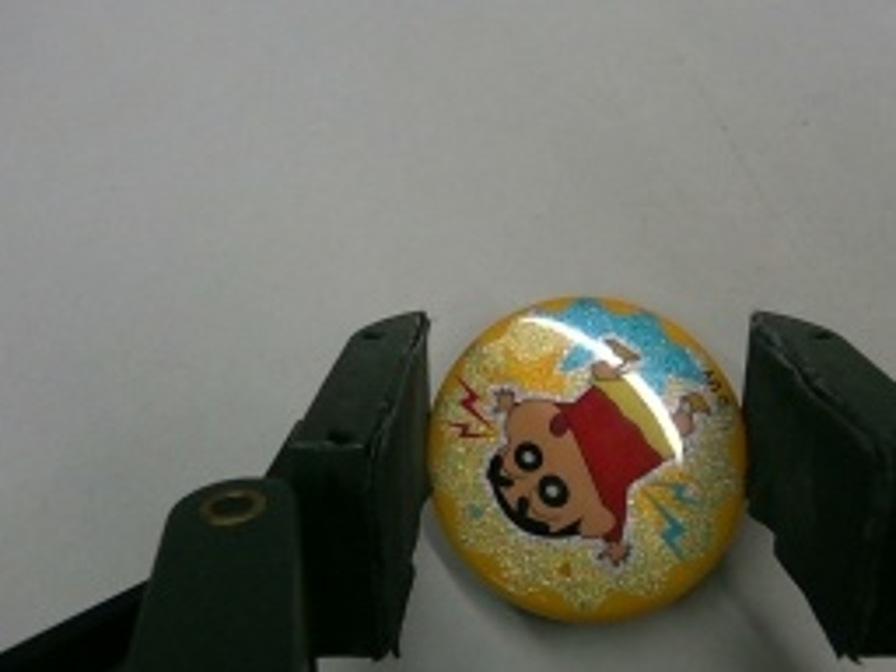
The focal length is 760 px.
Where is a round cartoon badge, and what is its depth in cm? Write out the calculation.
Pixel: (586, 428)
Endpoints: (588, 299), (588, 621)
Size in the image = 621 − 299 = 322 px
Actual size ≈ 3.8 cm
Depth = focal length × actual size ÷ size in the image = 760 × 3.8 ÷ 322 = 9.0 cm
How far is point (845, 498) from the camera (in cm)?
7.1
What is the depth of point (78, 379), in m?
0.124
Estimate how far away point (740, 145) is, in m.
0.144
